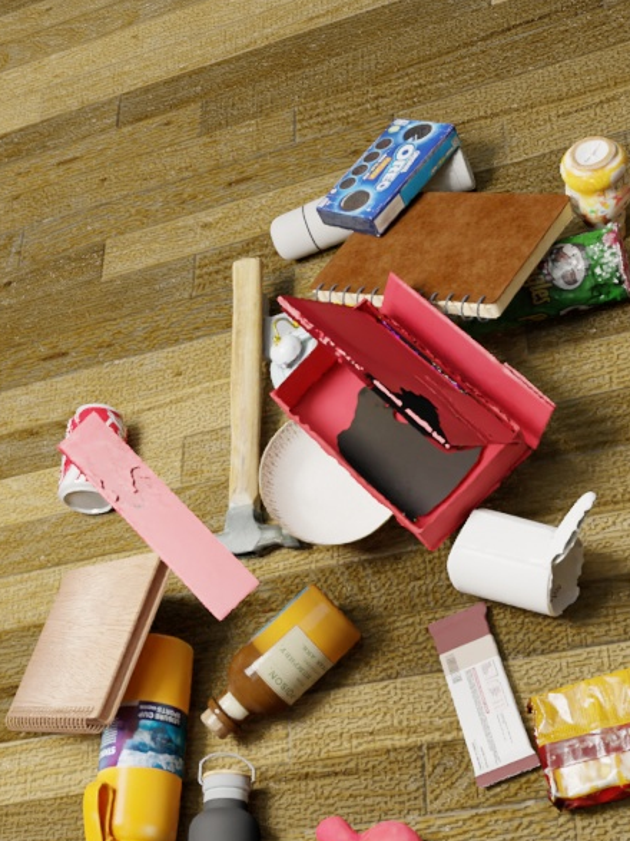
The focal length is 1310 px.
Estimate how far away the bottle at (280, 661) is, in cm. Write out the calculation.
Edge pixels: (211, 732), (339, 608)
Actual span across the view ≈ 15.9 cm
Span in the image = √((339 - 211)² + (732 - 608)²) = 178 px
Distance = focal length · actual span / span in the image = 1310 · 15.9 / 178 = 117.0 cm
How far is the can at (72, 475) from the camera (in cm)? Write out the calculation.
Edge pixels: (103, 403), (80, 514)
Actual span across the view ≈ 11.9 cm
Span in the image = √((103 - 80)² + (514 - 403)²) = 113 px
Distance = focal length · actual span / span in the image = 1310 · 11.9 / 113 = 138.0 cm
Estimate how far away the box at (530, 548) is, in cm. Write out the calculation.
Edge pixels: (447, 558), (583, 558)
Actual span across the view ≈ 11.4 cm
Span in the image = 583 - 447 = 136 px
Distance = focal length · actual span / span in the image = 1310 · 11.4 / 136 = 109.8 cm
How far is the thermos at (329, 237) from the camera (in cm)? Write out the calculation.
Edge pixels: (271, 243), (472, 169)
Actual span across the view ≈ 23.0 cm
Span in the image = √((472 - 271)² + (243 - 169)²) = 214 px
Distance = focal length · actual span / span in the image = 1310 · 23.0 / 214 = 140.8 cm
